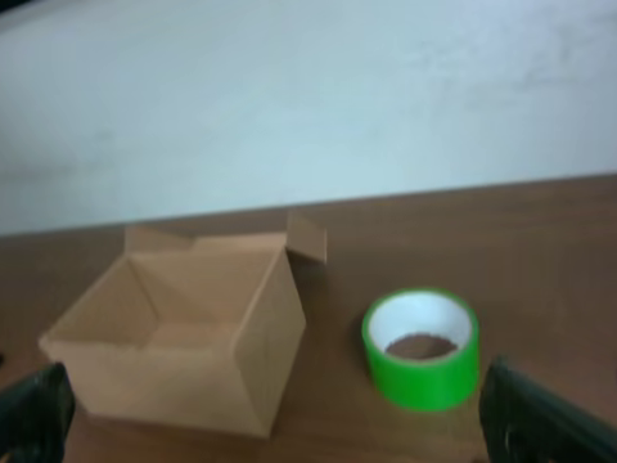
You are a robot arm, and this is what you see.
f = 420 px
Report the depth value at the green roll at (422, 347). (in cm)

Roughly 37.6 centimetres.

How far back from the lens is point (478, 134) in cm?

Roughly 57.4 centimetres.

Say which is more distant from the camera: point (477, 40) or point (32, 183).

Point (32, 183).

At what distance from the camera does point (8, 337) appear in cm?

Roughly 52.6 centimetres.

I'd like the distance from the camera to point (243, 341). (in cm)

Roughly 30.9 centimetres.

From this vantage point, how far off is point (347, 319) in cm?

Roughly 42.6 centimetres.

